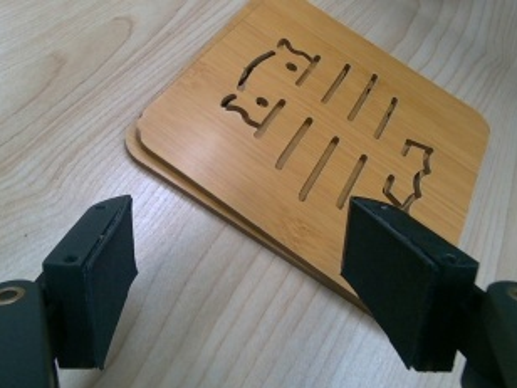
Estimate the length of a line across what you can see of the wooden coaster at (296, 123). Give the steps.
Physical size ≈ 14.0 cm
Opposite edges: (195, 63), (459, 236)
Size in pixels = sqrt((459 - 195)^2 + (236 - 63)^2) = 316 px
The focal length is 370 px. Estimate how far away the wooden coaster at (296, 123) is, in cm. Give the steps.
Depth = focal length * physical size / size in pixels = 370 * 14.0 / 316 = 16.4 cm
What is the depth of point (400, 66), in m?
0.200
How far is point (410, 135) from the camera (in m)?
0.178
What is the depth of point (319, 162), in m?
0.160
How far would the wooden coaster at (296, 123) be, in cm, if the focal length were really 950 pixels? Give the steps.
Depth = focal length * physical size / size in pixels = 950 * 14.0 / 316 = 42.1 cm
